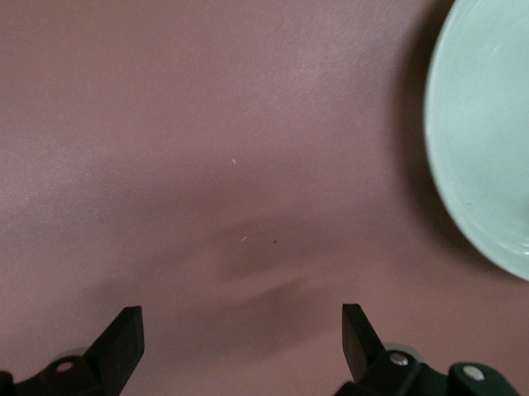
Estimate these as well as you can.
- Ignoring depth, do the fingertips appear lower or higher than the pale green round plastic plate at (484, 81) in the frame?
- lower
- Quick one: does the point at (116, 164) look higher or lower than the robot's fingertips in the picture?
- higher
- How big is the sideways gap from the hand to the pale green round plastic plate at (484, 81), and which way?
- right: 13.0 cm
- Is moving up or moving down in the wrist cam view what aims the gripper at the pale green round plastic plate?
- up
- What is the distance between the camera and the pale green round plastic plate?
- 18.1 cm
